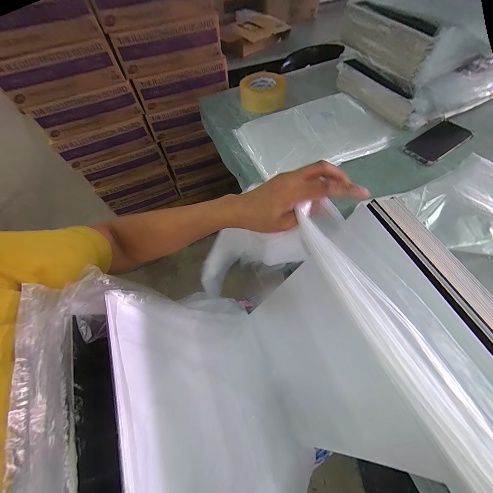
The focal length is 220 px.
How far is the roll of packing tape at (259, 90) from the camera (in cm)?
67.2
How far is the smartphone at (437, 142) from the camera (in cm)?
53.1
